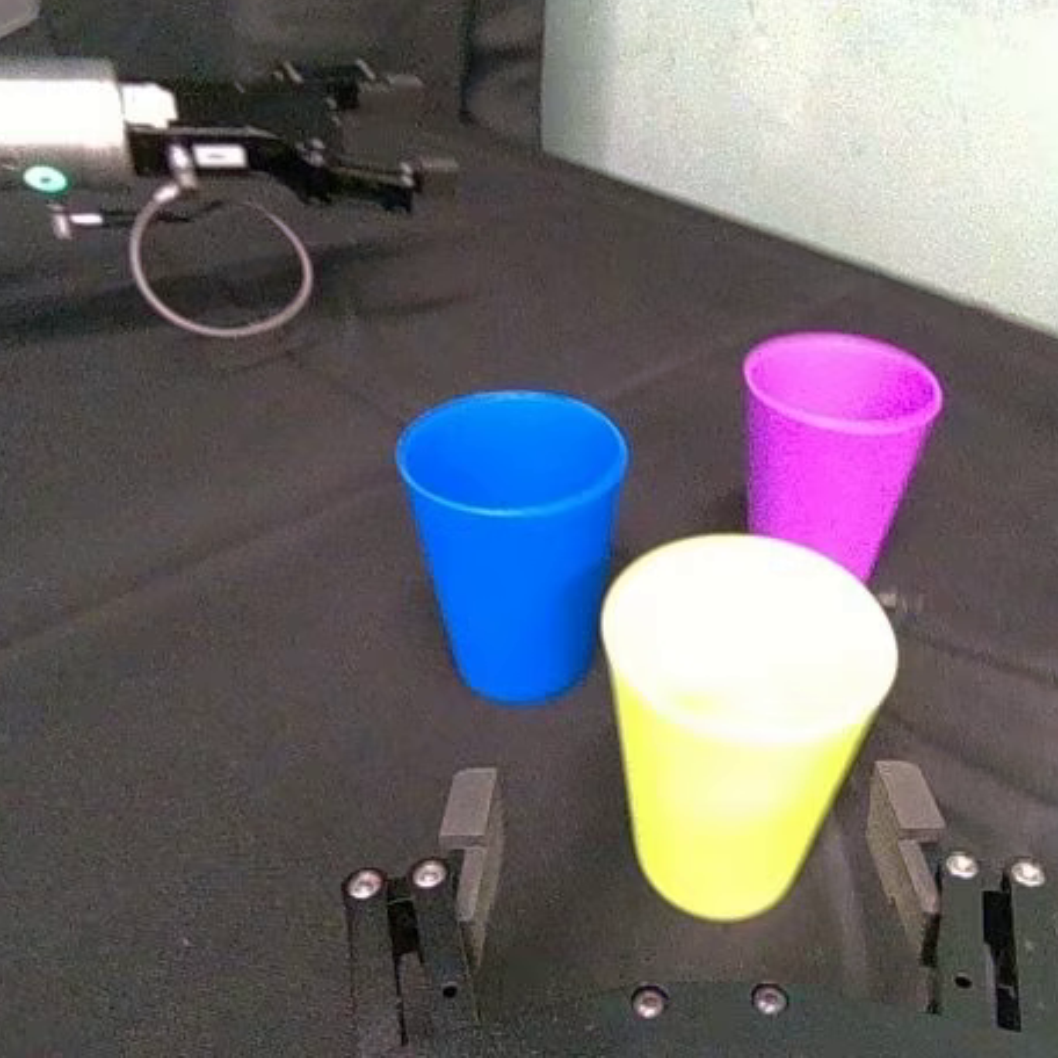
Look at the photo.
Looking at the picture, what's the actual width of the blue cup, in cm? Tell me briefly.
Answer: About 5.5 centimetres.
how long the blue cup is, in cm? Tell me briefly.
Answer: 9.3 centimetres end to end.
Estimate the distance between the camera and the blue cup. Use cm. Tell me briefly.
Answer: I'd say 23.7 centimetres.
